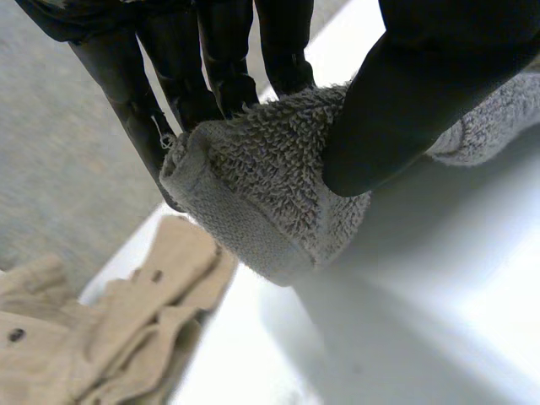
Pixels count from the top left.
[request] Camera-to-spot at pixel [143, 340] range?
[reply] 341mm.
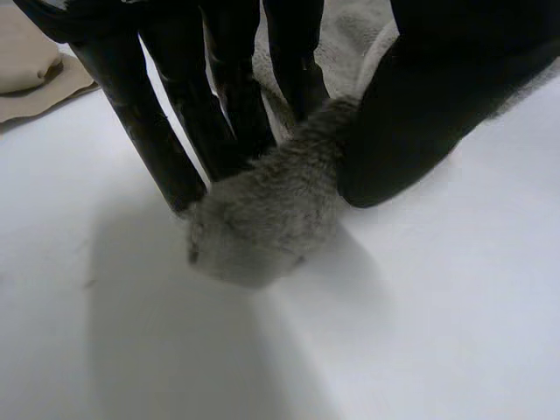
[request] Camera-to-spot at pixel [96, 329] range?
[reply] 117mm.
